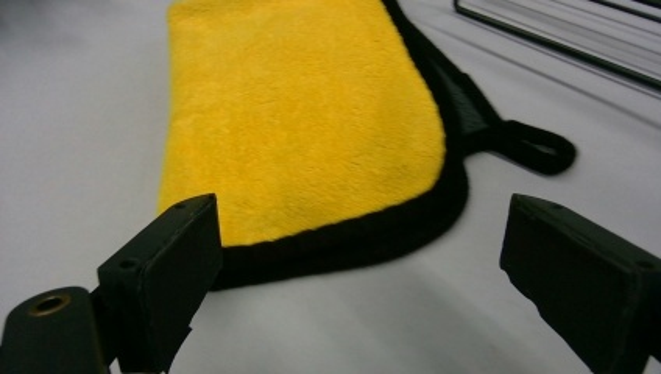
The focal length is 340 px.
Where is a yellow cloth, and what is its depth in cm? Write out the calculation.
Location: (306, 136)
Opposite edges: (172, 123), (440, 123)
Apparent span = 440 - 172 = 268 px
Real span ≈ 14.0 cm
Distance from the camera = focal length * real span / apparent span = 340 * 14.0 / 268 = 17.8 cm
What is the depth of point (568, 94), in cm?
18.7
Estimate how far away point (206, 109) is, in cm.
18.5
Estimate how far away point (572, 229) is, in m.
0.07
